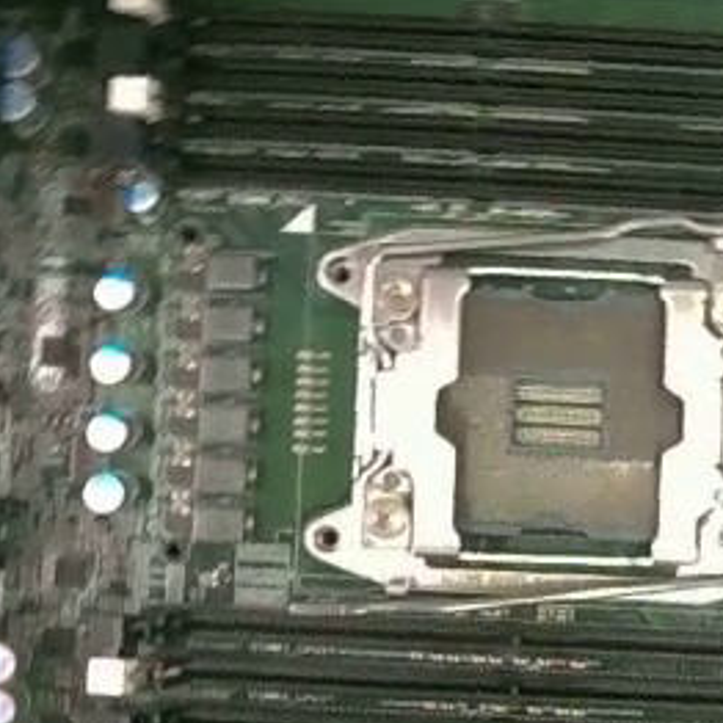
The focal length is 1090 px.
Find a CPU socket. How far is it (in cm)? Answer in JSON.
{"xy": [558, 420], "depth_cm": 22.8}
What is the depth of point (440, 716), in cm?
23.0
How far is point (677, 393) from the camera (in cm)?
22.7
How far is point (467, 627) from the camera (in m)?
0.228
